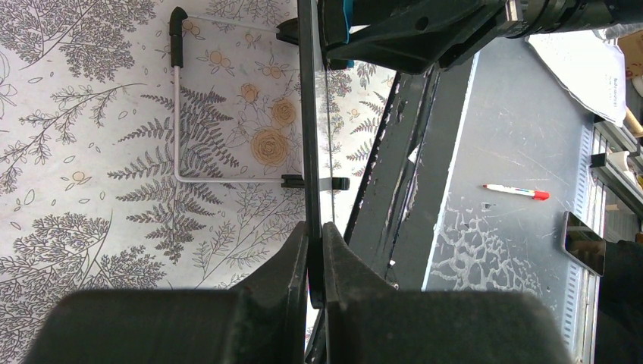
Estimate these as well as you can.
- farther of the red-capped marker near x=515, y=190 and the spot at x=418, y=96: The red-capped marker near x=515, y=190
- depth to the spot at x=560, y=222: 0.575 metres
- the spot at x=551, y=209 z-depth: 0.565 metres
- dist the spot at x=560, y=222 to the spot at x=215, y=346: 0.698 metres
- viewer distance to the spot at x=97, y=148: 0.255 metres
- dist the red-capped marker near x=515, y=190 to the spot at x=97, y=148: 0.555 metres
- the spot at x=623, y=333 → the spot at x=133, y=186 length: 0.860 metres
